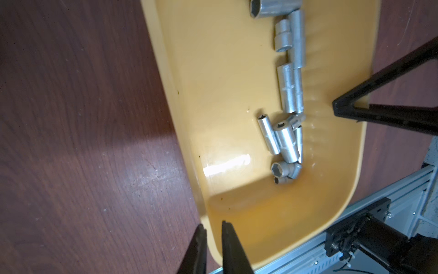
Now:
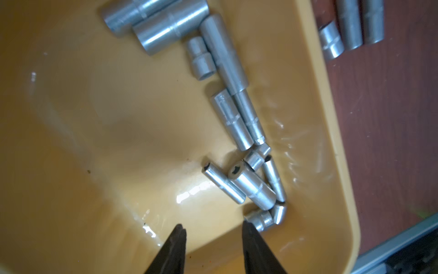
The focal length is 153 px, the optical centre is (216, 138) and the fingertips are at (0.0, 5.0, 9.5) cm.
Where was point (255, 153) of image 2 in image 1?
[295, 118]
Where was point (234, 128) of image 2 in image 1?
[287, 94]
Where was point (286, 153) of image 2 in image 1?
[312, 125]
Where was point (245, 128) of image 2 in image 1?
[294, 96]
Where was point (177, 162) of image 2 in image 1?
[240, 107]
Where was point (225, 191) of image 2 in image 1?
[266, 140]
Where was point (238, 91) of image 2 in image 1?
[297, 68]
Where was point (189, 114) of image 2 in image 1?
[260, 72]
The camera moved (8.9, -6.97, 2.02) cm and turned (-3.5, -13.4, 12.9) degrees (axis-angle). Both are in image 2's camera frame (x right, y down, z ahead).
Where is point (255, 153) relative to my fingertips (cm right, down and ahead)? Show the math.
In image 1: (295, 118)
Lens distortion: small
Without the rotation = (295, 118) rotated by (3.5, 13.4, -12.9) degrees = (340, 79)
Parallax in x = 340 − 255 = 85 px
Pixels from centre = 340 − 216 = 124 px
Depth = (focal length × move right − pixels from centre × move ahead) ÷ parallax = (153 × 8.9 − 124 × 2.02) ÷ 85 = (1361.7 − 250.48) ÷ 85 = 1111.22 ÷ 85 = 13.1 cm
Right of the camera = (x − centre x) × depth ÷ focal length = (255 − 216) × 13.1 ÷ 153 = 3.3 cm
Down from the camera = (y − centre y) × depth ÷ focal length = (153 − 138) × 13.1 ÷ 153 = 1.3 cm
From the fingertips = (right, down, depth) − fingertips = (3.3, 1.3, 13.1) − (0.0, 5.0, 9.5) = (3.3, -3.7, 3.6) cm
Between the fingers? no
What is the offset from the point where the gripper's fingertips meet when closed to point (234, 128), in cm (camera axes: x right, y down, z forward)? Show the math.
In image 1: (287, 94)
Lens distortion: small
Without the rotation = (287, 94) rotated by (3.5, 13.4, -12.9) degrees = (323, 54)
Parallax in x = 323 − 234 = 89 px
Pixels from centre = 323 − 216 = 107 px
Depth = (focal length × move right − pixels from centre × move ahead) ÷ parallax = (153 × 8.9 − 107 × 2.02) ÷ 89 = (1361.7 − 216.14) ÷ 89 = 1145.56 ÷ 89 = 12.9 cm
Right of the camera = (x − centre x) × depth ÷ focal length = (234 − 216) × 12.9 ÷ 153 = 1.5 cm
Down from the camera = (y − centre y) × depth ÷ focal length = (128 − 138) × 12.9 ÷ 153 = -0.8 cm
From the fingertips = (right, down, depth) − fingertips = (1.5, -0.8, 12.9) − (0.0, 5.0, 9.5) = (1.5, -5.8, 3.4) cm
Between the fingers? no
